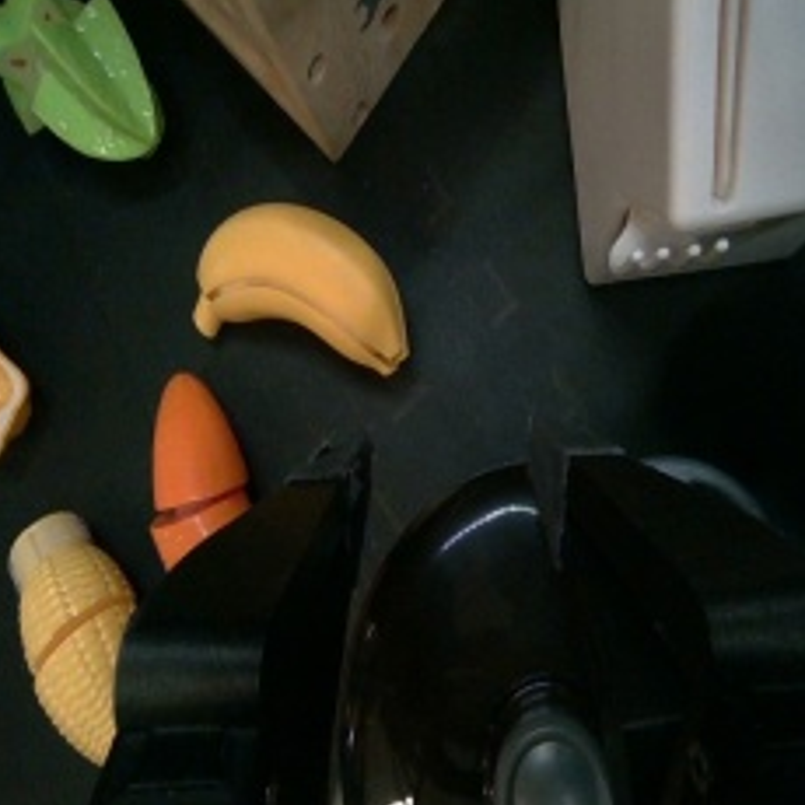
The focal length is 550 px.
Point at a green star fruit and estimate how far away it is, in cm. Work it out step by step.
Pixel: (64, 68)
Edge pixels: (8, 97), (126, 38)
Span in pixels = sqrt((126 - 8)^2 + (97 - 38)^2) = 132 px
True span: about 5.6 cm
Distance = focal length * true span / span in pixels = 550 * 5.6 / 132 = 23.3 cm
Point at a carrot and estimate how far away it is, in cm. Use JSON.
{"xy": [190, 453], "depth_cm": 19.8}
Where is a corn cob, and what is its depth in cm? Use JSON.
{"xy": [71, 628], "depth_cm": 19.2}
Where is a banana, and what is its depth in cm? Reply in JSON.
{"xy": [306, 285], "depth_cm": 19.6}
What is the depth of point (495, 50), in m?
0.22
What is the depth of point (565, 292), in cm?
20.5
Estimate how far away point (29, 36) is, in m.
0.21
